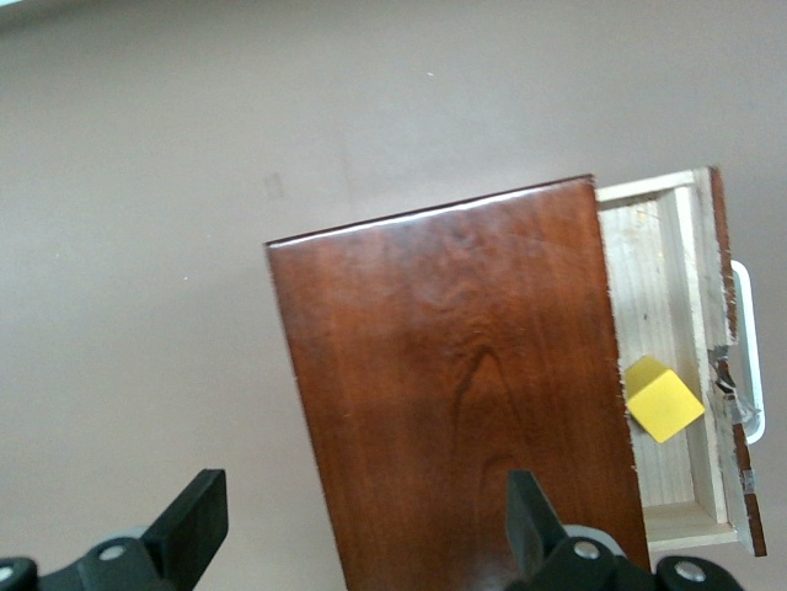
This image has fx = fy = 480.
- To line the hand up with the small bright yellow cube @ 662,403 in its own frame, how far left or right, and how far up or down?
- right by 23 cm and down by 4 cm
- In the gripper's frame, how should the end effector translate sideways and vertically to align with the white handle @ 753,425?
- right by 33 cm and down by 7 cm
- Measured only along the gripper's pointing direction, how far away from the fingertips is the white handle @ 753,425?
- 25 cm
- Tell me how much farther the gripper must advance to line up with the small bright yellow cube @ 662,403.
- 23 cm
